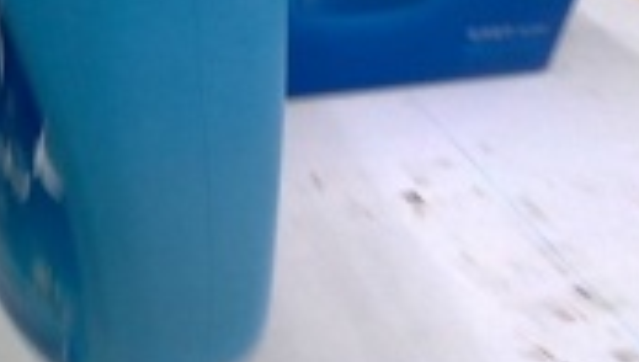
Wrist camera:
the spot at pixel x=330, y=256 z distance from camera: 31.7 cm.
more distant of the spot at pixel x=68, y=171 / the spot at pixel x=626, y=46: The spot at pixel x=626, y=46.
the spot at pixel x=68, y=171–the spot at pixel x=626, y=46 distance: 45.6 cm.
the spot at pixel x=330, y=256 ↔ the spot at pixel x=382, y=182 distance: 5.7 cm.
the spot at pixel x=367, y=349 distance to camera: 28.1 cm.
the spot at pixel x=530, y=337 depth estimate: 29.8 cm.
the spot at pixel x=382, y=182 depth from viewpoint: 36.1 cm.
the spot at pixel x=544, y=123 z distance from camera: 41.9 cm.
